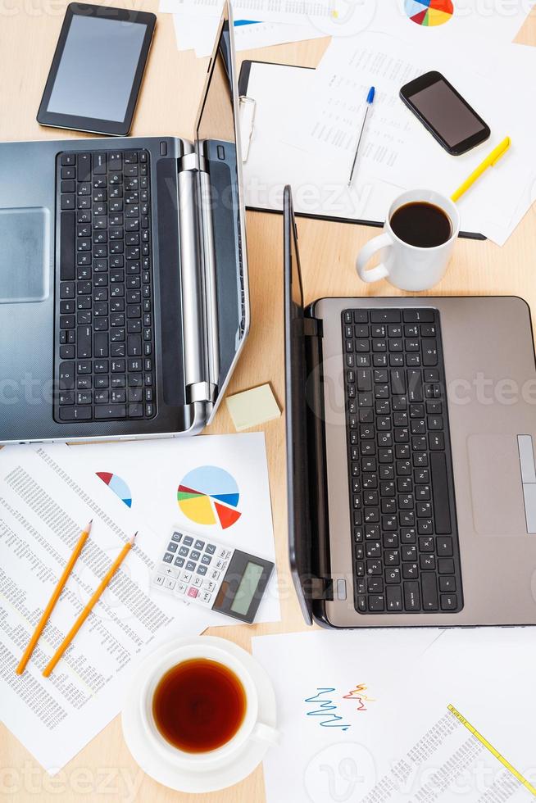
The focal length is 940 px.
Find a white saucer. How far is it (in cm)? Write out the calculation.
Position in the image: (167, 765)
Endpoints: (133, 754), (274, 698)
Size in pixels = sqrt((274 - 133)^2 + (754 - 698)^2) = 152 px
Real size: about 15.2 cm
Depth = focal length * real size / size in pixels = 940 * 15.2 / 152 = 94.0 cm
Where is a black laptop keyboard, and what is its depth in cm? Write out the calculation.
Position in the image: (401, 464)
Endpoints: (391, 309), (411, 611)
Size in pixels = sqrt((411 - 391)^2 + (611 - 309)^2) = 303 px
Real size: about 33.0 cm
Depth = focal length * real size / size in pixels = 940 * 33.0 / 303 = 102.4 cm
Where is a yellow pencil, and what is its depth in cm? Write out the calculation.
Position in the image: (52, 599)
Endpoints: (18, 673), (92, 519)
Size in pixels = sqrt((92 - 18)^2 + (673 - 519)^2) = 171 px
Real size: about 18.3 cm
Depth = focal length * real size / size in pixels = 940 * 18.3 / 171 = 100.6 cm
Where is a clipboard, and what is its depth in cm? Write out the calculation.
Position in the image: (248, 135)
Endpoints: (238, 93), (484, 238)
Size in pixels = sqrt((484 - 238)^2 + (238 - 93)^2) = 286 px
Real size: about 34.9 cm
Depth = focal length * real size / size in pixels = 940 * 34.9 / 286 = 114.7 cm
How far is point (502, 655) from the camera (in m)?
0.989
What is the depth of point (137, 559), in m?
1.027
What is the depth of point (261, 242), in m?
1.112
